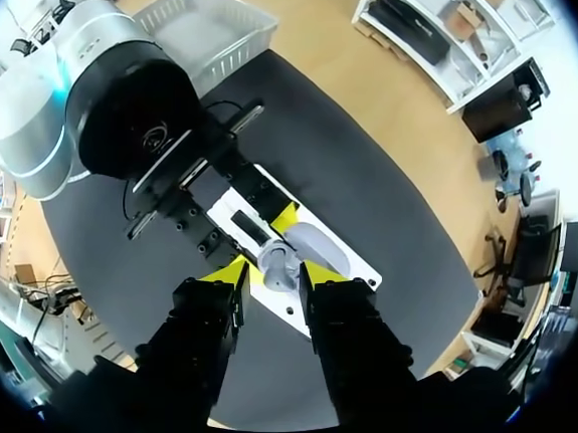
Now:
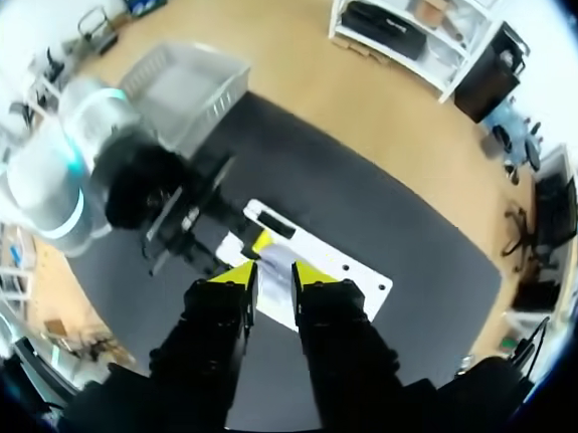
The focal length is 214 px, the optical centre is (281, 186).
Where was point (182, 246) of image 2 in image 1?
[175, 207]
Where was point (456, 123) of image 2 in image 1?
[460, 136]
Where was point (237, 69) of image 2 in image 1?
[262, 25]
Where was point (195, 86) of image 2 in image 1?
[212, 35]
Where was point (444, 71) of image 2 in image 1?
[460, 84]
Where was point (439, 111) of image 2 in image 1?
[446, 120]
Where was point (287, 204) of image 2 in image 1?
[291, 175]
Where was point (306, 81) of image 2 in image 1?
[320, 58]
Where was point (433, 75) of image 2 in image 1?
[448, 85]
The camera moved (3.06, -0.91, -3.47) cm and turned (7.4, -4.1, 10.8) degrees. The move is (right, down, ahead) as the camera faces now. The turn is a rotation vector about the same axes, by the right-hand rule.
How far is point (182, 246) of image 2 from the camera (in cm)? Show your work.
Same point in image 1: (175, 207)
Lens distortion: too large to triangulate
Depth ≈ 16.2 cm
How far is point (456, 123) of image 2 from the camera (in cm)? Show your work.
Same point in image 1: (460, 136)
Lens distortion: too large to triangulate
Depth ≈ 129.2 cm
